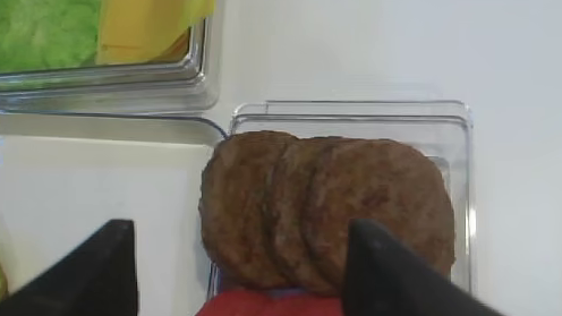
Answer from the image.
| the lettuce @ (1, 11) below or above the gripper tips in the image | Above. |
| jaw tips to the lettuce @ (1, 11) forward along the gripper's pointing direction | 32 cm. |
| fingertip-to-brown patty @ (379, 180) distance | 20 cm. |
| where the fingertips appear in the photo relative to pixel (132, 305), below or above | Above. |
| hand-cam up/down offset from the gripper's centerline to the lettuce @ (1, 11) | Up: 1 cm. |
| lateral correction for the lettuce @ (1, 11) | Left. |
